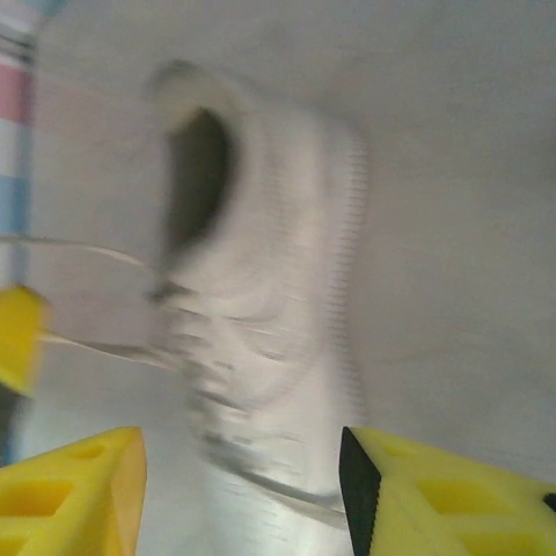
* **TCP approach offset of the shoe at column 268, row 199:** 13.7 cm
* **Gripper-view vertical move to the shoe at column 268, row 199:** up
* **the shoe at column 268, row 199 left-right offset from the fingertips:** 1.3 cm to the right
